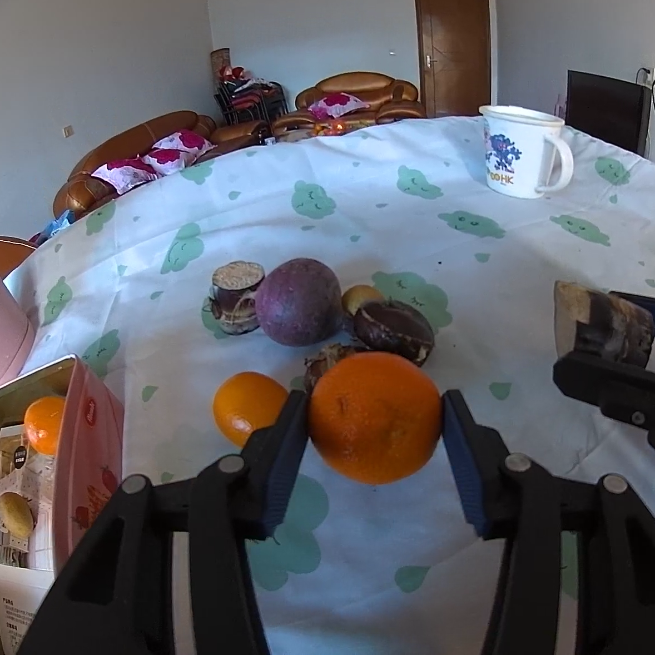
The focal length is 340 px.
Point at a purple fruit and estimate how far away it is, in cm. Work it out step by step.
Position in the image: (299, 297)
Edges: (298, 258), (298, 346)
Apparent size = 346 - 258 = 88 px
True size ≈ 4.7 cm
Depth = focal length * true size / apparent size = 340 * 4.7 / 88 = 18.2 cm
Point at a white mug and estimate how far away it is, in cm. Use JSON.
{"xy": [524, 139], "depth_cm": 29.4}
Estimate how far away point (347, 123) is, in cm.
208.5
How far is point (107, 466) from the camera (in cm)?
12.1
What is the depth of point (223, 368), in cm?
18.6
